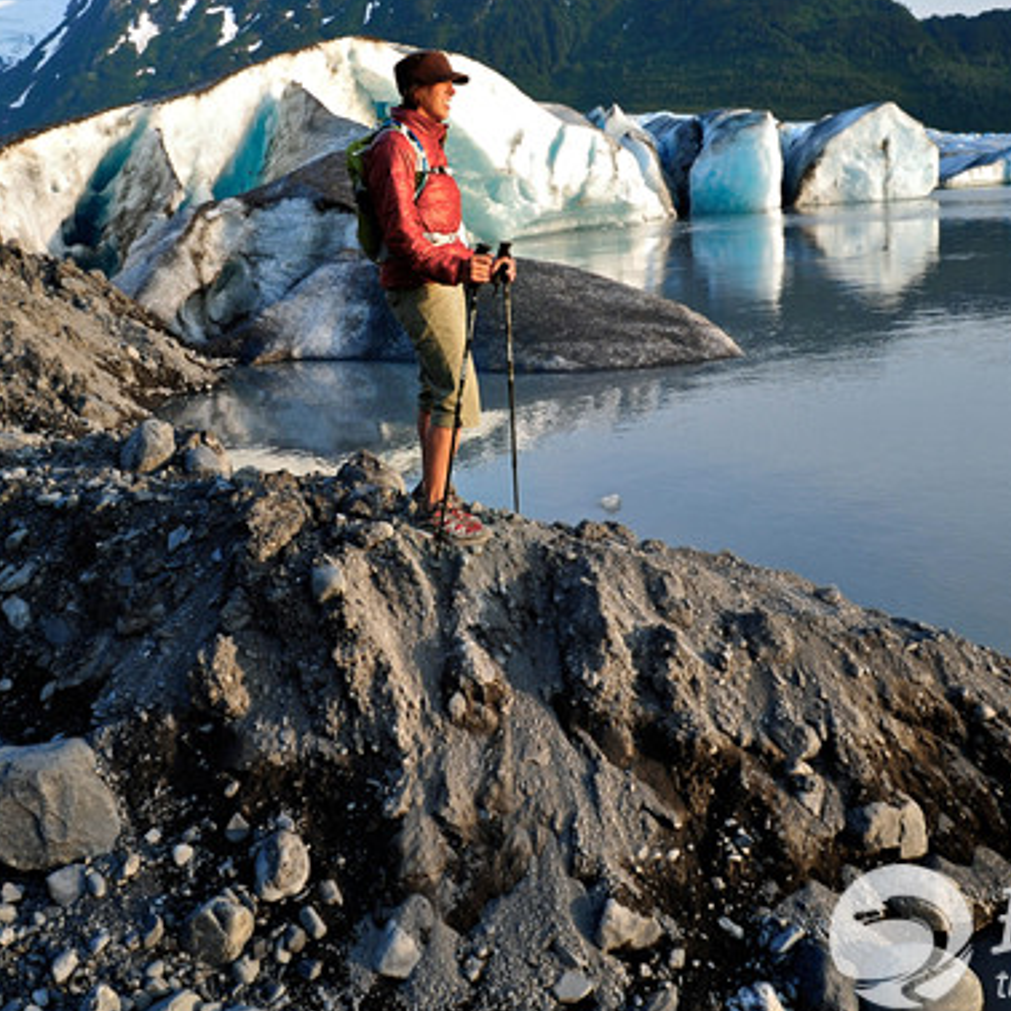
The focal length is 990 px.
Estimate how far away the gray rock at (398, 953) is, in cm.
286.3
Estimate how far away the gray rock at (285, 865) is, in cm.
303.1
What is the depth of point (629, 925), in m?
2.949
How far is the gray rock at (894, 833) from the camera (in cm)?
332.8
